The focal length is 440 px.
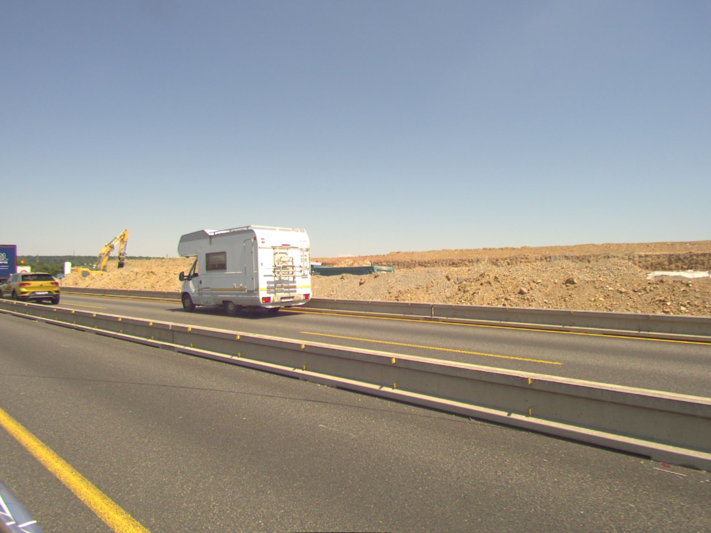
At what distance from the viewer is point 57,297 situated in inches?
778

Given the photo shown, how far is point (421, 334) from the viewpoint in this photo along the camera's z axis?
33.8 feet

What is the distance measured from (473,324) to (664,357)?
16.3ft

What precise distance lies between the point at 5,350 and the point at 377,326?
813 centimetres

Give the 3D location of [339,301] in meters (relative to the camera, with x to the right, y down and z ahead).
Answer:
(-0.56, 1.16, 15.01)

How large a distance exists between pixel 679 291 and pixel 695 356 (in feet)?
28.1

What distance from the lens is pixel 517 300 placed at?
16811 millimetres

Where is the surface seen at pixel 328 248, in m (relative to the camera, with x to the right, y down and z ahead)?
(-0.88, -0.56, 14.28)

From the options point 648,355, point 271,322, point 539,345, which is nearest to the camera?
point 648,355

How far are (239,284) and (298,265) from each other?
2384mm

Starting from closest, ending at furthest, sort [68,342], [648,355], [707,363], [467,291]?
[707,363]
[648,355]
[68,342]
[467,291]

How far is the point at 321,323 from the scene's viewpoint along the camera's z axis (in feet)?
41.3

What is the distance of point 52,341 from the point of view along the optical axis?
31.2ft

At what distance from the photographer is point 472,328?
11.3 metres

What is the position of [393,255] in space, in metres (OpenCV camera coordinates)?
(4.30, -1.23, 50.47)

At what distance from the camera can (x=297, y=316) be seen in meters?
14.6

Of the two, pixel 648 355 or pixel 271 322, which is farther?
pixel 271 322

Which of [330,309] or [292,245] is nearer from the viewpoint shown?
[292,245]

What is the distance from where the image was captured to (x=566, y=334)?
10053 millimetres

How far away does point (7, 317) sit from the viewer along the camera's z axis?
15.4 meters

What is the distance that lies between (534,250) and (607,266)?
22.0 feet

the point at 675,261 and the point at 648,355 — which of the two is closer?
the point at 648,355

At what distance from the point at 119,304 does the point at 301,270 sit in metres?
13.6
